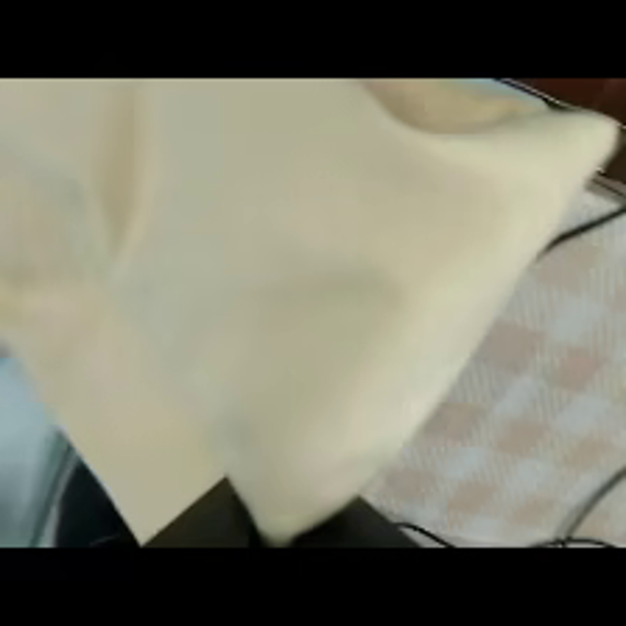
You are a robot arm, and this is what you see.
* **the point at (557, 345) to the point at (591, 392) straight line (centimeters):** 6.4
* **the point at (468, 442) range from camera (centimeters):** 50.2
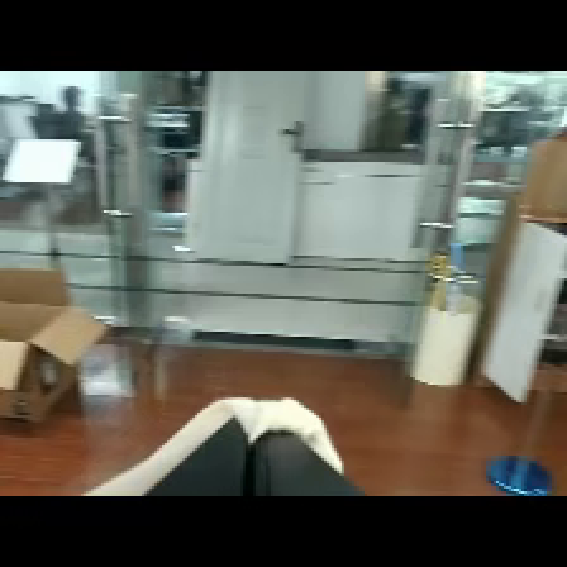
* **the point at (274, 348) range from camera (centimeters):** 155.4
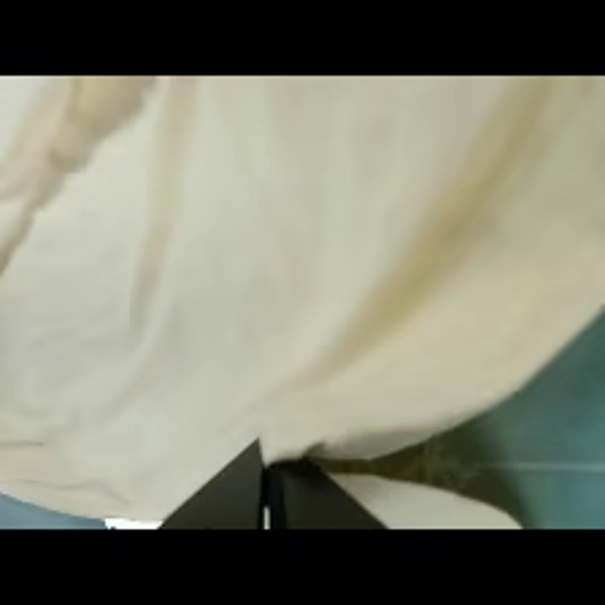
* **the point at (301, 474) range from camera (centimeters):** 16.2
